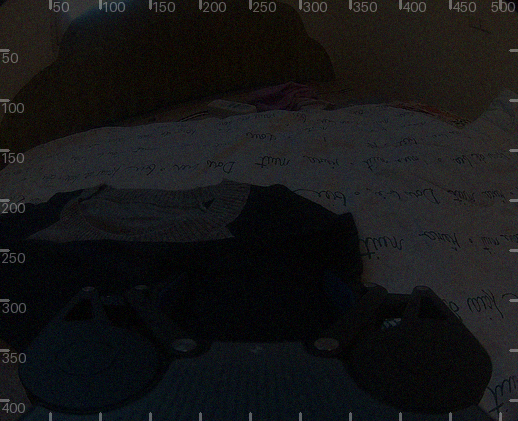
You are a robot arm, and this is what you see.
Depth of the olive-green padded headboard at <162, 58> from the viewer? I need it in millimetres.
787
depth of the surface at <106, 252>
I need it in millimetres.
140
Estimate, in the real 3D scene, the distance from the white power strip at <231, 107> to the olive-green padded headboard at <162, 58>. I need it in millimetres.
475
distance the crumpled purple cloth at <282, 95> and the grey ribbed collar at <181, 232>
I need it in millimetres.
632
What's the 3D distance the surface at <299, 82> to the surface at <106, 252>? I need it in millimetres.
1571
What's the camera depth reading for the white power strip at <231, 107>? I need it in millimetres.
660
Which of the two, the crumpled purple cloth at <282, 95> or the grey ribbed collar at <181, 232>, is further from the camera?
crumpled purple cloth
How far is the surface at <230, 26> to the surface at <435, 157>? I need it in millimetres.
1130
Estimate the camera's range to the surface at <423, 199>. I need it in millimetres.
193
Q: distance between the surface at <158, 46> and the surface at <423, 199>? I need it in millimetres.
1039
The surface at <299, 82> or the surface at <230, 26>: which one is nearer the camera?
surface at <230, 26>
